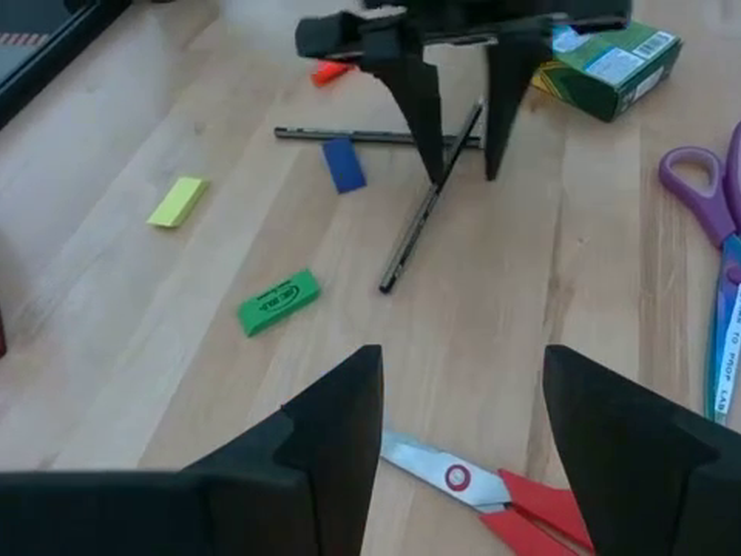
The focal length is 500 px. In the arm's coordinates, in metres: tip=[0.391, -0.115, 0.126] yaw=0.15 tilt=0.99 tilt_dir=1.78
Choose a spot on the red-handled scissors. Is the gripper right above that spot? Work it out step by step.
Red-handled scissors: at (463, 479)
Going straight down, the gripper lands at: (475, 504)
Offset right in the image: about -0.005 m
Offset up in the image: about 0.010 m
Image right, in the arm's axes = (cos(yaw), sin(yaw)) = (cos(0.15), sin(0.15)) = (0.989, 0.149)
Image up, in the arm's axes = (-sin(yaw), cos(yaw)) = (-0.149, 0.989)
Move = offset right * image right + offset up * image up = -0.005 * (0.989, 0.149) + 0.010 * (-0.149, 0.989) = (-0.006, 0.009) m
Goal = tip + move = (0.391, -0.115) + (-0.006, 0.009) = (0.385, -0.106) m
Distance to move = sqrt((-0.006)^2 + 0.009^2) = 0.011 m
Lined up (within 0.02 m)? 0.011 < 0.02, so yes
